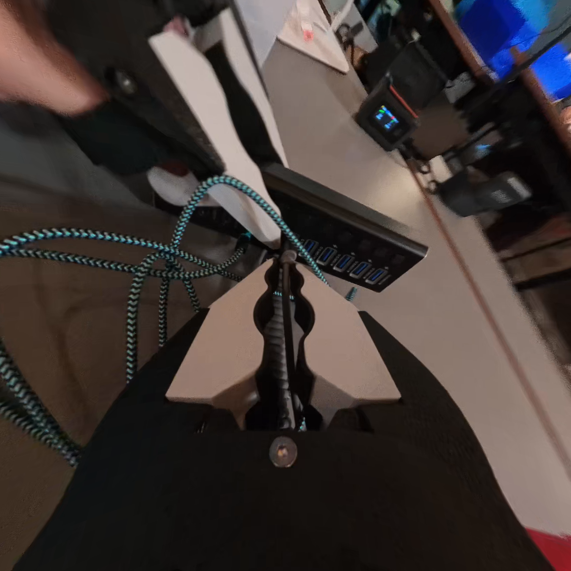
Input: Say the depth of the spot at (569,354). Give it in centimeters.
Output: 279.3
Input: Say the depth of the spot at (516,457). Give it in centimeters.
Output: 27.5
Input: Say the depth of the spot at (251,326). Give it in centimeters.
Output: 8.8
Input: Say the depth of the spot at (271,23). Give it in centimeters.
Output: 19.4
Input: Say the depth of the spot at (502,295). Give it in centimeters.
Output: 41.8
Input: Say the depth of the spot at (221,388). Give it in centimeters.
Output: 6.6
